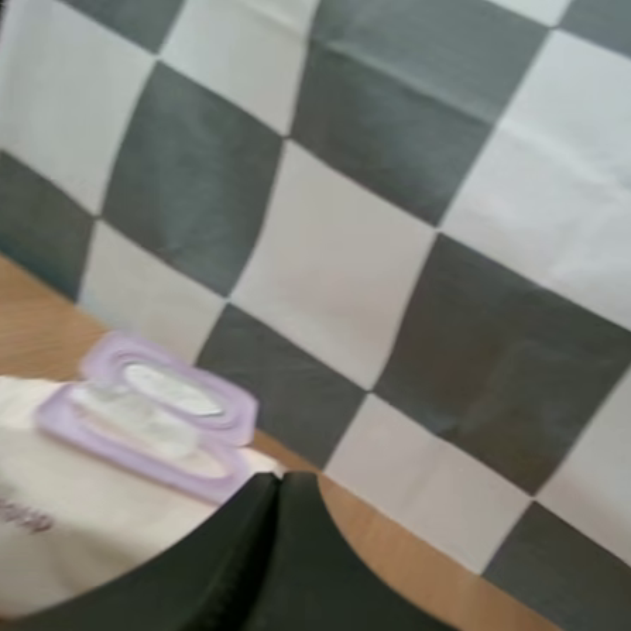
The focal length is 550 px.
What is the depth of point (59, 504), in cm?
23.4
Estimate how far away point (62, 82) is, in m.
0.519
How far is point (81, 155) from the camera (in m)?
0.521
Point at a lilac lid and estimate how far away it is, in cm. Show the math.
Location: (195, 394)
Edges: (93, 348), (254, 424)
Size in pixels = √((254 - 93)² + (424 - 348)²) = 178 px
Real size ≈ 11.0 cm
Depth = focal length · real size / size in pixels = 550 · 11.0 / 178 = 34.0 cm
